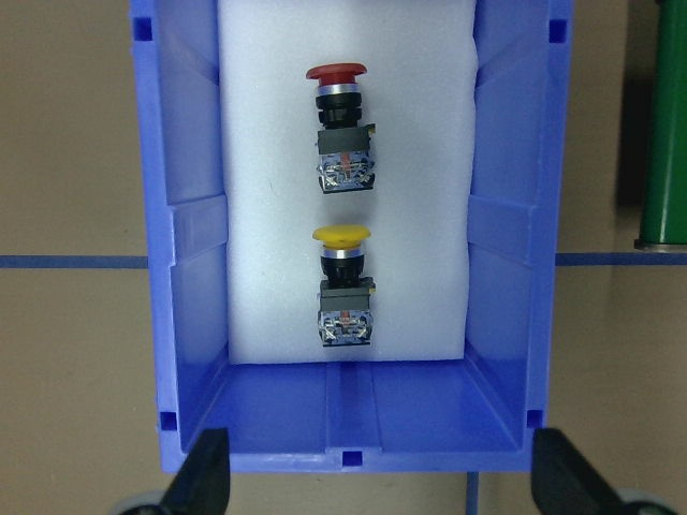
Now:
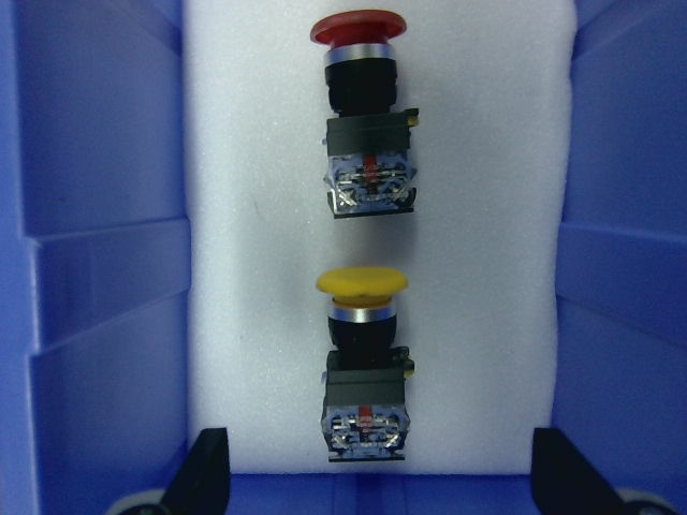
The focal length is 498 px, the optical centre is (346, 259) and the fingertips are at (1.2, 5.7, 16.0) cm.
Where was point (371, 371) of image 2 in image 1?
[348, 289]
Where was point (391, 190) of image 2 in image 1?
[358, 175]
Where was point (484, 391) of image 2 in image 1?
[422, 305]
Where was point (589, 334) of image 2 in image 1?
[489, 267]
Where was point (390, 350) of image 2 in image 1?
[360, 278]
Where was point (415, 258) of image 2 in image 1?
[376, 218]
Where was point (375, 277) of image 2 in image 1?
[350, 230]
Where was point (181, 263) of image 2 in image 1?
[223, 224]
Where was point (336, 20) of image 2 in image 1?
[322, 70]
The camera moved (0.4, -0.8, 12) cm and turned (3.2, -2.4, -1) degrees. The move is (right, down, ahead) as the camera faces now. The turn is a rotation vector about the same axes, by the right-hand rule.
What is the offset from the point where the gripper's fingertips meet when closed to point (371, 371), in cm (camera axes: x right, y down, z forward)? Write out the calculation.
In image 1: (348, 289)
Lens distortion: small
Without the rotation = (348, 289) rotated by (-3.2, 2.4, 1) degrees = (368, 317)
Shift in y = 317 − 371 = -54 px
Pixels from centre = 317 − 259 = 58 px
Depth = (focal length × move down − pixels from centre × move ahead) ÷ shift = (498 × (-0.8) − 58 × 12) ÷ (-54) = (-398.4 − 696) ÷ (-54) = -1094.4 ÷ (-54) = 20.3 cm
Right of the camera = (x − centre x) × depth ÷ focal length = (371 − 346) × 20.3 ÷ 498 = 1.0 cm
Down from the camera = (y − centre y) × depth ÷ focal length = (371 − 259) × 20.3 ÷ 498 = 4.6 cm
From the fingertips = (right, down, depth) − fingertips = (1.0, 4.6, 20.3) − (1.2, 5.7, 16.0) = (-0.2, -1.1, 4.3) cm
Would closing now pinch that exact spot? no
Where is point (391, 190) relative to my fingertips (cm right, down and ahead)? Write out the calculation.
In image 1: (358, 175)
Lens distortion: small
Without the rotation = (358, 175) rotated by (-3.2, 2.4, 1) degrees = (380, 204)
Shift in y = 204 − 190 = 14 px
Pixels from centre = 204 − 259 = -55 px
Depth = (focal length × move down − pixels from centre × move ahead) ÷ shift = (498 × (-0.8) − (-55) × 12) ÷ 14 = (-398.4 − (-660)) ÷ 14 = 261.6 ÷ 14 = 18.7 cm
Right of the camera = (x − centre x) × depth ÷ focal length = (391 − 346) × 18.7 ÷ 498 = 1.7 cm
Down from the camera = (y − centre y) × depth ÷ focal length = (190 − 259) × 18.7 ÷ 498 = -2.6 cm
From the fingertips = (right, down, depth) − fingertips = (1.7, -2.6, 18.7) − (1.2, 5.7, 16.0) = (0.5, -8.3, 2.7) cm
Would closing now pinch that exact spot? no
